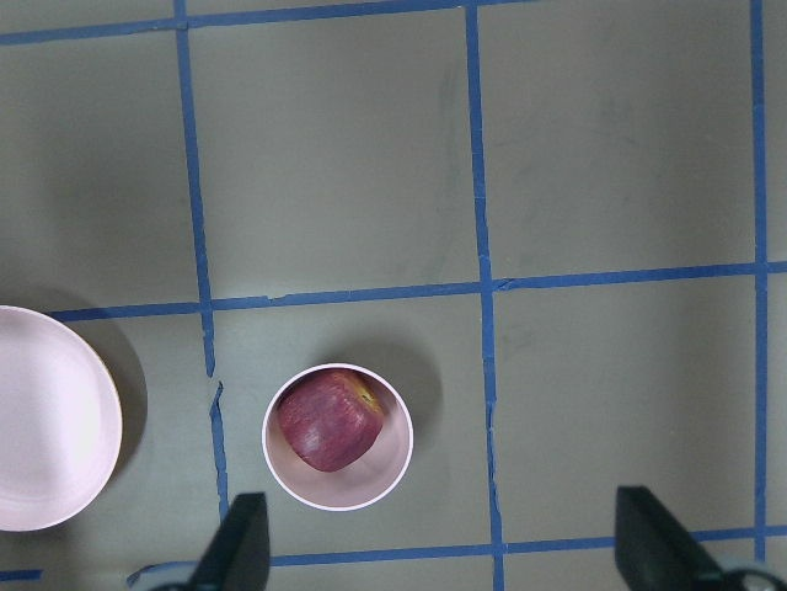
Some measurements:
Query: What width must the gripper clear to close on the apple?
Result: 7.9 centimetres
Query: What is the true 3D distance from the apple at 332,415 to the plate at 62,421?
Result: 24.3 centimetres
